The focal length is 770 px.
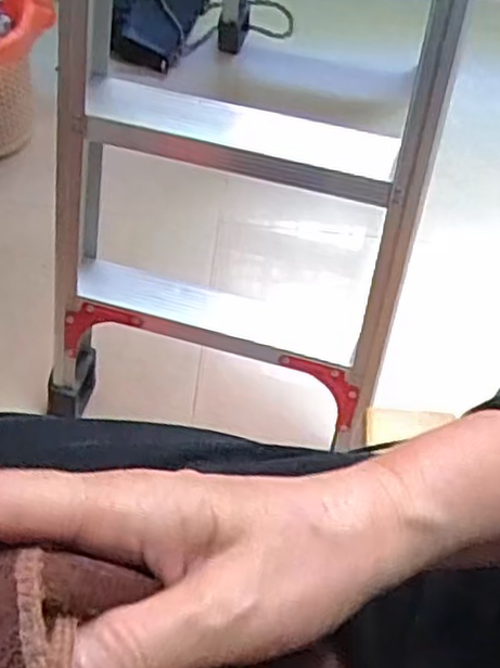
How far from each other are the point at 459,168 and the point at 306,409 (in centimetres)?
49.6

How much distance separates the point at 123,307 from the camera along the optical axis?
0.895 metres

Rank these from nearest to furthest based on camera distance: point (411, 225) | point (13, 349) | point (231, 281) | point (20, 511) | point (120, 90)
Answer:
point (20, 511), point (120, 90), point (411, 225), point (13, 349), point (231, 281)

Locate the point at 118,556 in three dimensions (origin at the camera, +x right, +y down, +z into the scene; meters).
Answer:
(-0.037, 0.063, 0.214)

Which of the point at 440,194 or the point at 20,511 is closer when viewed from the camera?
the point at 20,511

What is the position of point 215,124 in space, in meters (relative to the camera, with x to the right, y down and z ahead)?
(-0.034, -0.203, 0.741)

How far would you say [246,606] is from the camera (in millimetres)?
206

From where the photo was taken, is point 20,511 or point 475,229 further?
point 475,229

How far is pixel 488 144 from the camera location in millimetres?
1300

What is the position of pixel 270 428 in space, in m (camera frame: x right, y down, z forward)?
(0.032, 0.148, 1.205)

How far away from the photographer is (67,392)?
99.5 centimetres

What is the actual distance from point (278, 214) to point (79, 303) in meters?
0.414

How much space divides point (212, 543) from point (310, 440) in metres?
1.013

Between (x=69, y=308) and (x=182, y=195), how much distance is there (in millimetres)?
346

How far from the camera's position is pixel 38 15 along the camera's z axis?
105.0 centimetres

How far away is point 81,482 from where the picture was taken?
0.708 ft

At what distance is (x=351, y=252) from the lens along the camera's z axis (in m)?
1.273

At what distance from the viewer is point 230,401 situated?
3.852 ft

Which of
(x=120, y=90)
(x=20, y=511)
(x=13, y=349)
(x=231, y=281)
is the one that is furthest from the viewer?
(x=231, y=281)

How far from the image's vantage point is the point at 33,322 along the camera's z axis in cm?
117.6

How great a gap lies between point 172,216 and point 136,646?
3.494 ft

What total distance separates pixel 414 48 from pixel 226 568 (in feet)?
4.266

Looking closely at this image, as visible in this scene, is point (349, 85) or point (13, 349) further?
point (349, 85)
